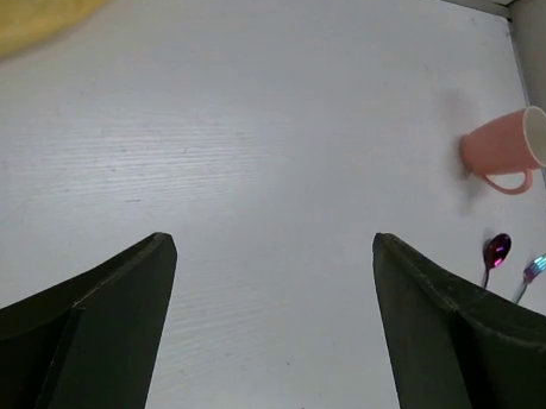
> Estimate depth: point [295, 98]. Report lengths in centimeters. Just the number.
50.1
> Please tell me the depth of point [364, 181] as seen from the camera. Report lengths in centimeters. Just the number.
53.7
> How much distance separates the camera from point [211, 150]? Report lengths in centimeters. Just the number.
43.4
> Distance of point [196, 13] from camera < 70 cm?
Yep
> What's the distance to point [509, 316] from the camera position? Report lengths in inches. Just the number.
3.1
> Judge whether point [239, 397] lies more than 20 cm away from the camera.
Yep
